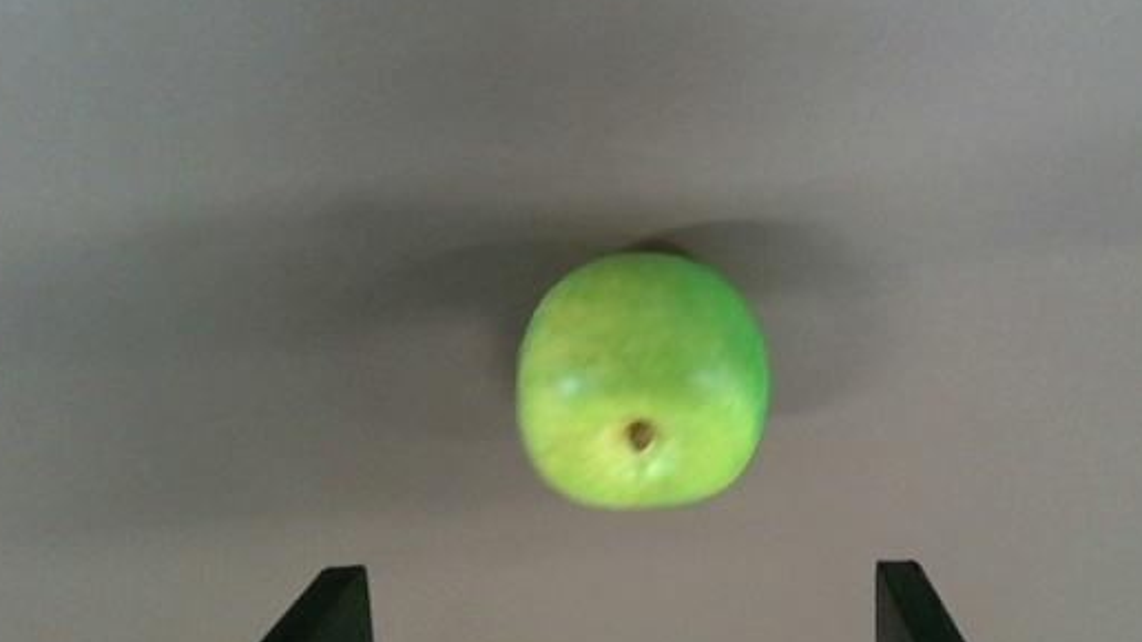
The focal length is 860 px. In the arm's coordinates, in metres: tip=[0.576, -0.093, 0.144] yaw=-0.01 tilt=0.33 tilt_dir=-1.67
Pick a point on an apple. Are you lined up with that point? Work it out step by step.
Apple: pixel (642, 361)
Going straight down, the gripper lands at: (647, 352)
Error right in the image ≈ -0.001 m
Error up in the image ≈ -0.003 m
Image right, in the arm's axes = (cos(yaw), sin(yaw)) = (cos(-0.01), sin(-0.01)) = (1.000, -0.010)
Image up, in the arm's axes = (-sin(yaw), cos(yaw)) = (0.010, 1.000)
Move = error right * image right + error up * image up = -0.001 * (1.000, -0.010) + (-0.003) * (0.010, 1.000) = (-0.001, -0.003) m
New position = tip + move = (0.576, -0.093) + (-0.001, -0.003) = (0.575, -0.096) m
Distance to move = sqrt((-0.001)^2 + (-0.003)^2) = 0.003 m
Lined up (within 0.02 m)? 0.003 < 0.02, so yes
